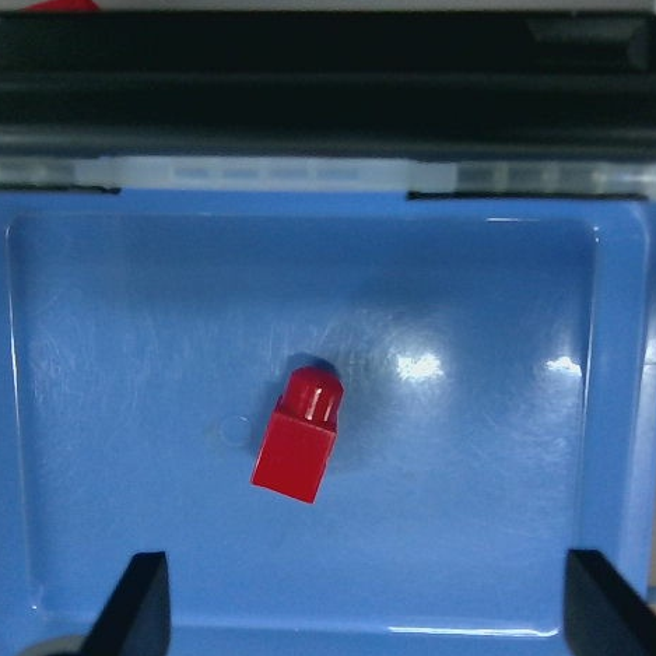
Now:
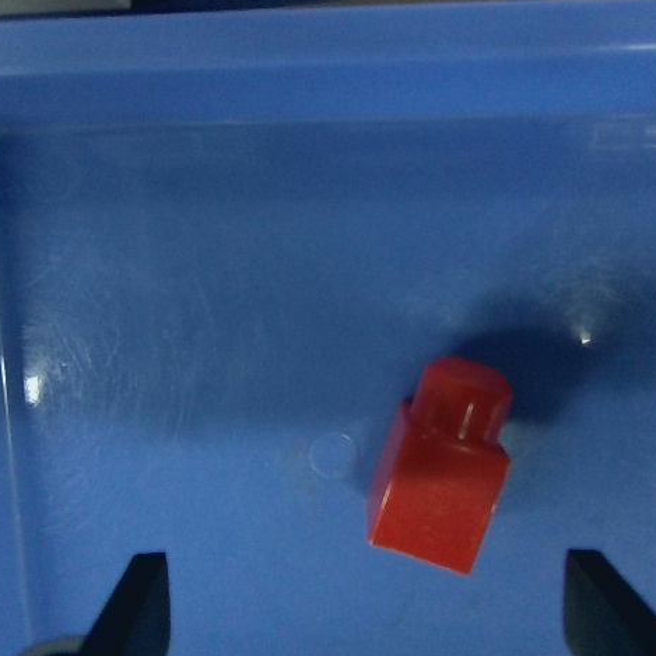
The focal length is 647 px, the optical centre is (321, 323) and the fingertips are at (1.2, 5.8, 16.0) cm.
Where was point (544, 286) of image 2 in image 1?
[371, 322]
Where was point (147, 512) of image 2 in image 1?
[110, 468]
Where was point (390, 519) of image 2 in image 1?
[263, 467]
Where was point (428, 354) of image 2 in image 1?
[296, 364]
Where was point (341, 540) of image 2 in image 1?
[240, 487]
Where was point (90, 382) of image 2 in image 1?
[73, 380]
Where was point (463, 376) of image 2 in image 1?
[314, 378]
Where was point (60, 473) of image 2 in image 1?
[52, 441]
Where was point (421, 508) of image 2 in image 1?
[283, 460]
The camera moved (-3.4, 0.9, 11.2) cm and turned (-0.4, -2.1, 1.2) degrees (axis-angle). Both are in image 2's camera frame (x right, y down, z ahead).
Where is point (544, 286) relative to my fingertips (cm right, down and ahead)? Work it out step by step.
In image 1: (371, 322)
Lens distortion: small
Corrected for the turn = (371, 322) rotated by (0.4, 2.1, -1.2) degrees = (395, 316)
Shift in x = 395 - 544 = -149 px
Pixels from centre = 395 - 321 = 74 px
Depth = (focal length × move right - pixels from centre × move ahead) / shift = (647 × (-3.4) - 74 × 11.2) / (-149) = (-2199.8 - 828.8) / (-149) = -3028.6 / (-149) = 20.3 cm
Right of the camera = (x - centre x) × depth / focal length = (544 - 321) × 20.3 / 647 = 7.0 cm
Down from the camera = (y - centre y) × depth / focal length = (286 - 323) × 20.3 / 647 = -1.2 cm
Offset = (right, down, depth) - fingertips = (7.0, -1.2, 20.3) - (1.2, 5.8, 16.0) = (5.8, -7.0, 4.3) cm
Between the fingers? no
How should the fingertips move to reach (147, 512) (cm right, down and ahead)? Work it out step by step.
In image 1: (110, 468)
Lens distortion: small
Corrected for the turn = (110, 468) rotated by (0.4, 2.1, -1.2) degrees = (139, 466)
Shift in y = 466 - 512 = -46 px
Pixels from centre = 466 - 323 = 143 px
Depth = (focal length × move down - pixels from centre × move ahead) / shift = (647 × 0.9 - 143 × 11.2) / (-46) = (582.3 - 1601.6) / (-46) = -1019.3 / (-46) = 22.2 cm
Right of the camera = (x - centre x) × depth / focal length = (147 - 321) × 22.2 / 647 = -6.0 cm
Down from the camera = (y - centre y) × depth / focal length = (512 - 323) × 22.2 / 647 = 6.5 cm
Offset = (right, down, depth) - fingertips = (-6.0, 6.5, 22.2) - (1.2, 5.8, 16.0) = (-7.2, 0.7, 6.2) cm
Between the fingers? no
